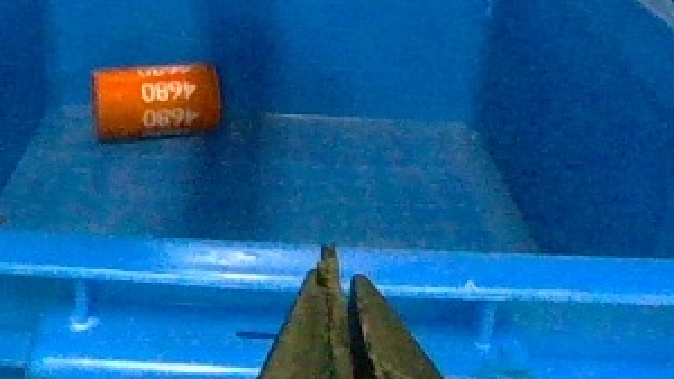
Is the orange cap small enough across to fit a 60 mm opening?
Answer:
Yep
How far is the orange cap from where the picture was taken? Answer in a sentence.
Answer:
The camera is separated from the orange cap by 566 mm.
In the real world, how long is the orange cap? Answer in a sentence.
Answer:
At its longest, the orange cap measures roughly 81 mm.
